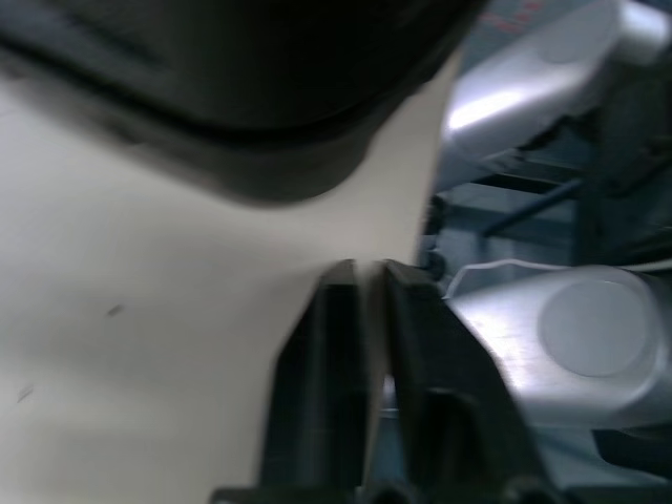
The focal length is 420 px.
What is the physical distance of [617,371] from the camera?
0.223 m

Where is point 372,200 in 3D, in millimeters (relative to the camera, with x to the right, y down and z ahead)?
(10, -14, 111)

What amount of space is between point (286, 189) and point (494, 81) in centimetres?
30.7

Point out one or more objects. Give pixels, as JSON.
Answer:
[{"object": "case", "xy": [242, 95]}]

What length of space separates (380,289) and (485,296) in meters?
0.214

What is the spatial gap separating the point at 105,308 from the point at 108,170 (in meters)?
0.037

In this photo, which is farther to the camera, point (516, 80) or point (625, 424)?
point (516, 80)

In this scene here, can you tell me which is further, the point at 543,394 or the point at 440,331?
the point at 543,394

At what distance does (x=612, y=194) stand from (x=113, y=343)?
0.297 metres

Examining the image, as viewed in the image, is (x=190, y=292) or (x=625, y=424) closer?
(x=190, y=292)

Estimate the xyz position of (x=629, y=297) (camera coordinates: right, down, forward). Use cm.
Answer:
(16.4, 2.5, 23.0)

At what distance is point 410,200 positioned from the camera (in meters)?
0.113

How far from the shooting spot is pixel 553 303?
25.4cm

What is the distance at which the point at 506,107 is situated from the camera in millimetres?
334

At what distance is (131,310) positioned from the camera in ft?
0.324

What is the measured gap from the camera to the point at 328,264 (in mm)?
104

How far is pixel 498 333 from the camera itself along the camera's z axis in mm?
271

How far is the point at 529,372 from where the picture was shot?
250 millimetres
